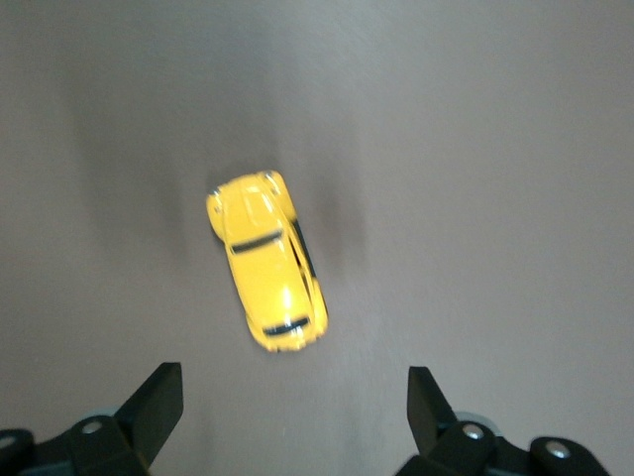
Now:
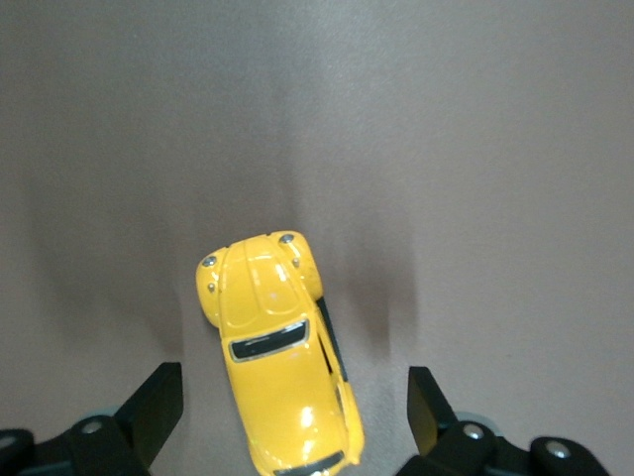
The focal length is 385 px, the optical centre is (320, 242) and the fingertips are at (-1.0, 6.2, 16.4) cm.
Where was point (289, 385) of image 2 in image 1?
[270, 269]
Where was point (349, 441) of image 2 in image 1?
[314, 313]
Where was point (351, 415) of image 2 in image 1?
[315, 296]
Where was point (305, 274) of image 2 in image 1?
[281, 200]
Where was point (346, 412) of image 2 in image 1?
[311, 291]
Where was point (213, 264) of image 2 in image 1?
[218, 194]
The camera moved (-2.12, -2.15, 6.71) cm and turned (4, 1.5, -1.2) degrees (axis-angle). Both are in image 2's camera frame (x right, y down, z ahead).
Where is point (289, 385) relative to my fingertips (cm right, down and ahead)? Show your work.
Match in image 1: (270, 269)
Lens distortion: small
Without the rotation = (270, 269) rotated by (-4, -1.5, 1.2) degrees = (258, 295)
Disparity in y = 295 − 385 = -90 px
Pixels from centre = 295 − 242 = 53 px
Depth = (focal length × move down − pixels from centre × move ahead) ÷ disparity = (385 × (-2.15) − 53 × 6.71) ÷ (-90) = (-827.75 − 355.63) ÷ (-90) = -1183.38 ÷ (-90) = 13.1 cm
Right of the camera = (x − centre x) × depth ÷ focal length = (289 − 320) × 13.1 ÷ 385 = -1.1 cm
Down from the camera = (y − centre y) × depth ÷ focal length = (385 − 242) × 13.1 ÷ 385 = 4.9 cm
From the fingertips = (right, down, depth) − fingertips = (-1.1, 4.9, 13.1) − (-1.0, 6.2, 16.4) = (-0.1, -1.3, -3.3) cm
Would the fingertips close on that exact spot? maybe
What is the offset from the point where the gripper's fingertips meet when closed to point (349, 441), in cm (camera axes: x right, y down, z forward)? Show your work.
Match in image 1: (314, 313)
Lens distortion: small
Without the rotation = (314, 313) rotated by (-4, -1.5, 1.2) degrees = (302, 341)
Disparity in y = 341 − 441 = -100 px
Pixels from centre = 341 − 242 = 99 px
Depth = (focal length × move down − pixels from centre × move ahead) ÷ disparity = (385 × (-2.15) − 99 × 6.71) ÷ (-100) = (-827.75 − 664.29) ÷ (-100) = -1492.04 ÷ (-100) = 14.9 cm
Right of the camera = (x − centre x) × depth ÷ focal length = (349 − 320) × 14.9 ÷ 385 = 1.1 cm
Down from the camera = (y − centre y) × depth ÷ focal length = (441 − 242) × 14.9 ÷ 385 = 7.7 cm
From the fingertips = (right, down, depth) − fingertips = (1.1, 7.7, 14.9) − (-1.0, 6.2, 16.4) = (2.1, 1.5, -1.5) cm
Would the fingertips close on that exact spot? maybe
